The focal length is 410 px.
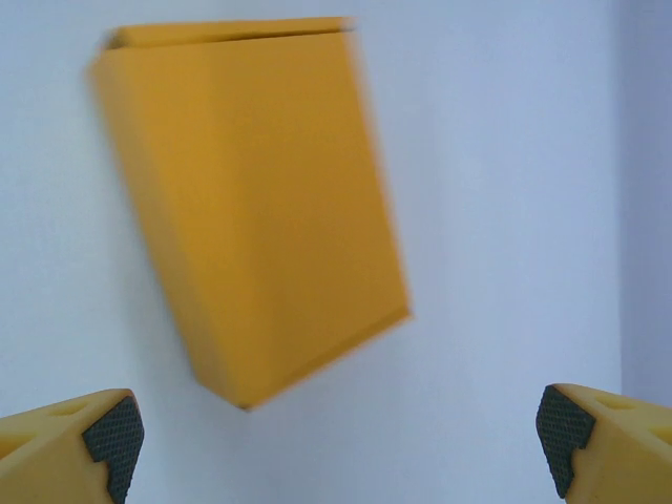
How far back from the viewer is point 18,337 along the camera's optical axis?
157 mm

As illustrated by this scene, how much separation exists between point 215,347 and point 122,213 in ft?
0.233

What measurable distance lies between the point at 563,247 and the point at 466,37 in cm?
22.1

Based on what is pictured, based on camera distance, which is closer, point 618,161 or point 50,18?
point 50,18

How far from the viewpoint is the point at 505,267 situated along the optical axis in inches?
13.64

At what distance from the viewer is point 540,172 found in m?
0.368

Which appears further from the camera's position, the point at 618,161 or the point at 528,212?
the point at 618,161

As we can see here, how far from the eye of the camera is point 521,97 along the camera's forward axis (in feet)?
1.131

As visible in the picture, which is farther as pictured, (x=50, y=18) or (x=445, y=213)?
(x=445, y=213)

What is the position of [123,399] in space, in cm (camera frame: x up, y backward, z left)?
(-3.2, -8.8, 4.6)

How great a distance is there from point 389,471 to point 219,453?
0.424ft

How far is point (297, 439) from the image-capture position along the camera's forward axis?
23.6 centimetres

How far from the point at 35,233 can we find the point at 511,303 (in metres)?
0.337

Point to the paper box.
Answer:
(258, 210)

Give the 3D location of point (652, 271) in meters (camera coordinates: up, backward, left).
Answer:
(-0.022, -0.444, -0.344)

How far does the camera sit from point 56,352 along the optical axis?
0.539 ft

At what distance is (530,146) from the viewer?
357mm

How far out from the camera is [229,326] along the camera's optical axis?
16.2cm
